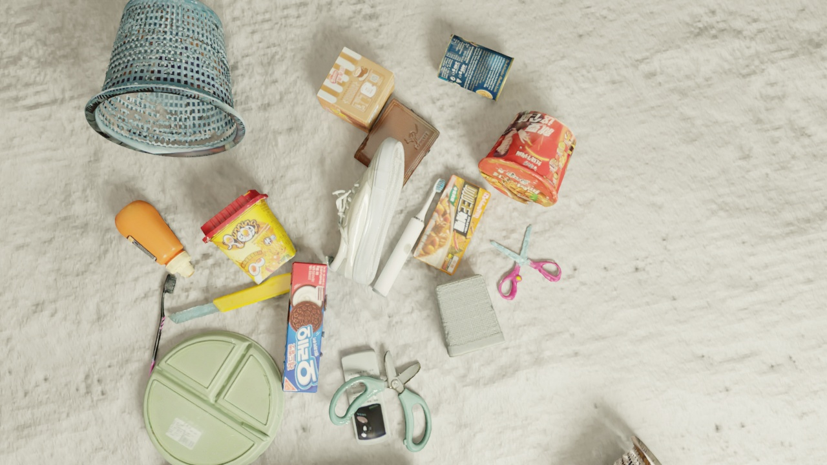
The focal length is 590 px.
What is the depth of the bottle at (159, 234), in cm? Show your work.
Edges: (120, 210), (194, 271)
Actual size ≈ 15.7 cm
Size in pixels = sqrt((194 - 120)^2 + (271 - 210)^2) = 96 px
Distance from the camera = focal length * actual size / size in pixels = 590 * 15.7 / 96 = 96.5 cm
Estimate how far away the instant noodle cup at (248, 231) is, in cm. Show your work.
Edges: (226, 206), (277, 270)
Actual size ≈ 13.0 cm
Size in pixels = sqrt((277 - 226)^2 + (270 - 206)^2) = 82 px
Distance from the camera = focal length * actual size / size in pixels = 590 * 13.0 / 82 = 93.5 cm
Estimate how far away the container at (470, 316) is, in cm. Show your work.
Edges: (457, 280), (477, 350)
Actual size ≈ 11.7 cm
Size in pixels = sqrt((477 - 457)^2 + (350 - 280)^2) = 73 px
Distance from the camera = focal length * actual size / size in pixels = 590 * 11.7 / 73 = 94.6 cm
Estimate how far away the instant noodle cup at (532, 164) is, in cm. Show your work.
Edges: (563, 123), (506, 196)
Actual size ≈ 14.7 cm
Size in pixels = sqrt((563 - 506)^2 + (196 - 123)^2) = 93 px
Distance from the camera = focal length * actual size / size in pixels = 590 * 14.7 / 93 = 93.3 cm
